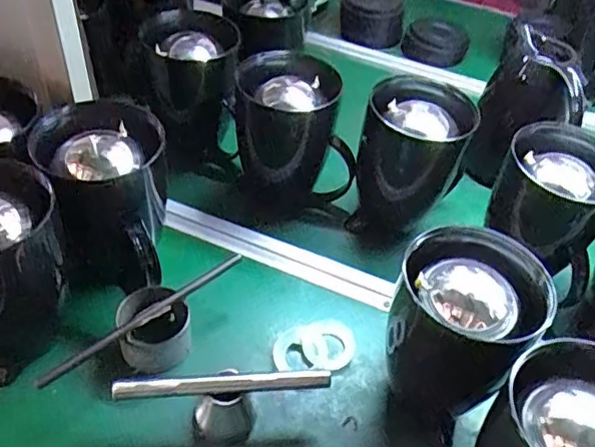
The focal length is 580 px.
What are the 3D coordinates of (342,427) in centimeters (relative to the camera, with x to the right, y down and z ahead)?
(4.5, 20.8, 59.0)

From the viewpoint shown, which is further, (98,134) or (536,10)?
(536,10)

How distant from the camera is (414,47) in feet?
3.79

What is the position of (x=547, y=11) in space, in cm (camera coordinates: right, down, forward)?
(54.7, -46.4, 126.6)

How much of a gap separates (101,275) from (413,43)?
0.79 meters

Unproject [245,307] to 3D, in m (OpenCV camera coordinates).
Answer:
(-0.062, 0.100, 0.693)

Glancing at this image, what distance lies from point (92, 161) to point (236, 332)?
0.832ft

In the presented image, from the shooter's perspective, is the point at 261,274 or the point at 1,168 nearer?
the point at 1,168

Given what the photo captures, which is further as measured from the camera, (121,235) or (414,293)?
(121,235)

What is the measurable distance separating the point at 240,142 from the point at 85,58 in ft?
0.79

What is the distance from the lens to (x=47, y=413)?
1.934 ft

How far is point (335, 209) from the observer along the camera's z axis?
0.81m

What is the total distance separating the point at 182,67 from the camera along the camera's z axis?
80.5 cm

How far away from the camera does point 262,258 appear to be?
2.517ft

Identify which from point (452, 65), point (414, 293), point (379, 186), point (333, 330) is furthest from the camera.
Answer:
point (452, 65)

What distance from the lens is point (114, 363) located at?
1.915 ft

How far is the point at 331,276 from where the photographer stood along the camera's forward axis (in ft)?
2.46

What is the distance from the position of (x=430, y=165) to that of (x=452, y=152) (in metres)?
0.03

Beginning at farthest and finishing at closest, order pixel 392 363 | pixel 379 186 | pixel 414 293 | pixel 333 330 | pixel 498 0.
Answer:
pixel 498 0 > pixel 379 186 > pixel 333 330 > pixel 392 363 > pixel 414 293

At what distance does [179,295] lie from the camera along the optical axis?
0.61 metres

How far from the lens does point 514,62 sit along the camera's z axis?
771 millimetres

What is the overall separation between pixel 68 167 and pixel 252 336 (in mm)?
279

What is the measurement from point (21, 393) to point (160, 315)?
166 millimetres
